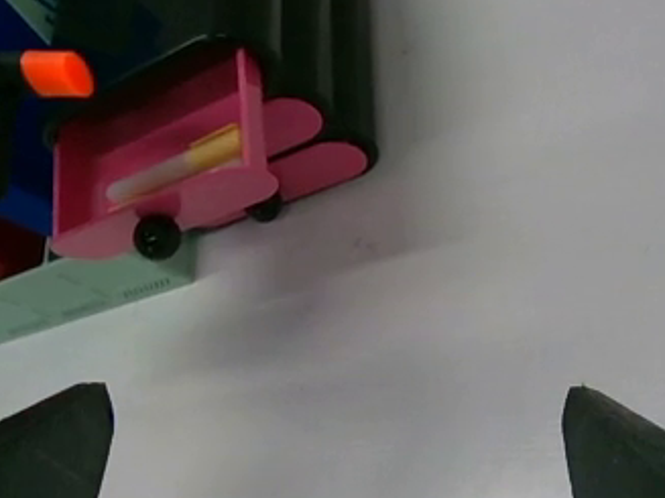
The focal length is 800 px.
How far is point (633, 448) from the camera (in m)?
0.11
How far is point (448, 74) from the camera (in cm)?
60.5
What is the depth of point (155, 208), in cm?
50.0
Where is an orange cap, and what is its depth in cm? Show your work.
Location: (53, 74)
Edges: (23, 74), (90, 74)
Span in pixels = 90 - 23 = 67 px
True span ≈ 3.8 cm
Depth = focal length · true span / span in pixels = 800 · 3.8 / 67 = 45.4 cm
